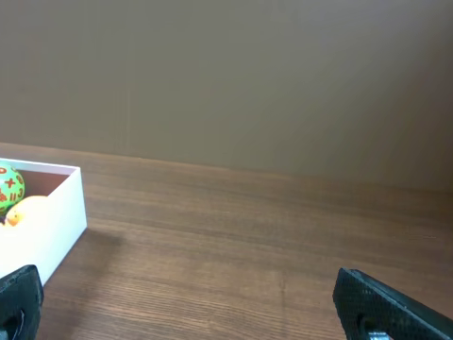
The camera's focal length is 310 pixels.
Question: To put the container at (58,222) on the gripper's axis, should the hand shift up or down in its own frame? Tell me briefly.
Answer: It's down.

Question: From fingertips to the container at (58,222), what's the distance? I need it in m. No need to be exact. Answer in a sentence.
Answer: From the fingertips, the distance to the container at (58,222) comes to 0.29 m.

